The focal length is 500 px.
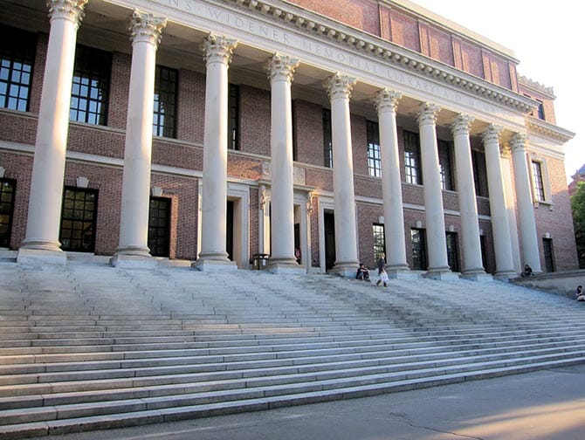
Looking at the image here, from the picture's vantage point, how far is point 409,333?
1325 cm

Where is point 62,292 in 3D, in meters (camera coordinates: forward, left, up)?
(11.85, 5.49, -1.74)

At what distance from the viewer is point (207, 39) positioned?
1952 cm

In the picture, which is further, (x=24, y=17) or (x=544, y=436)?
(x=24, y=17)

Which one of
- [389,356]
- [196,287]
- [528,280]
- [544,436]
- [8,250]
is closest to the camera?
[544,436]

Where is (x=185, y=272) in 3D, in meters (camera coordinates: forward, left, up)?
(16.27, 3.51, -1.73)

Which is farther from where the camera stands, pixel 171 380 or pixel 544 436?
pixel 171 380

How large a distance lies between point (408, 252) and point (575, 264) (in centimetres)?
1520

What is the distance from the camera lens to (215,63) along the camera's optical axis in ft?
63.5

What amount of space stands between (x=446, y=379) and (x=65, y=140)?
43.7ft

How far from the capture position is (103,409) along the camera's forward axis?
23.0 feet

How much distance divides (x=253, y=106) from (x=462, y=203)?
12.0m

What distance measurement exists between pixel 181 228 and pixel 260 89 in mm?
8534

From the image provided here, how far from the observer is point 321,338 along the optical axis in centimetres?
1177

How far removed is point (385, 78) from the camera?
2414 cm

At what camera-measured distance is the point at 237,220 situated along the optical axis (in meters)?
23.8

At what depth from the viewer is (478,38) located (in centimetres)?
2961

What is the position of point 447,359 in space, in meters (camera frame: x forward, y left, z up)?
(11.79, -3.68, -3.31)

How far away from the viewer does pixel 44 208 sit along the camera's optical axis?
15.2m

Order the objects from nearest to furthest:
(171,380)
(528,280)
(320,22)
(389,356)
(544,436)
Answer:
(544,436) < (171,380) < (389,356) < (320,22) < (528,280)

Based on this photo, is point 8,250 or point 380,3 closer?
point 8,250

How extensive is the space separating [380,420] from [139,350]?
4812 millimetres

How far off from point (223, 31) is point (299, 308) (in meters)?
11.9
